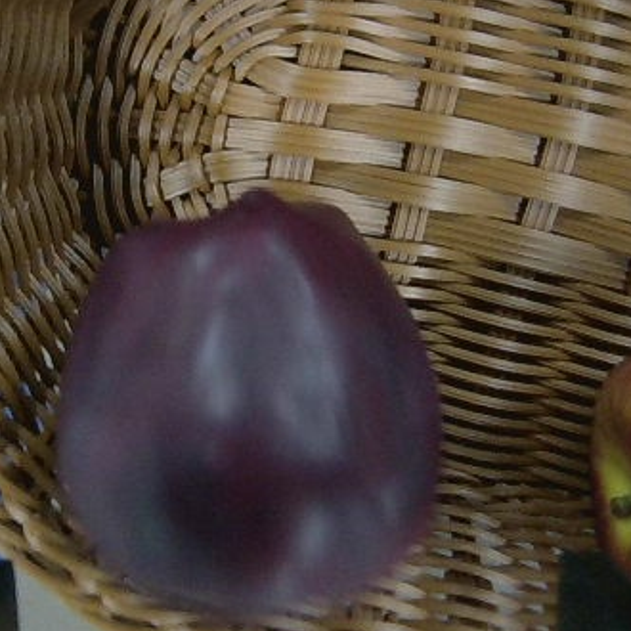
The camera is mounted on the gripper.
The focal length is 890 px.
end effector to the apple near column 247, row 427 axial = 1.3 centimetres
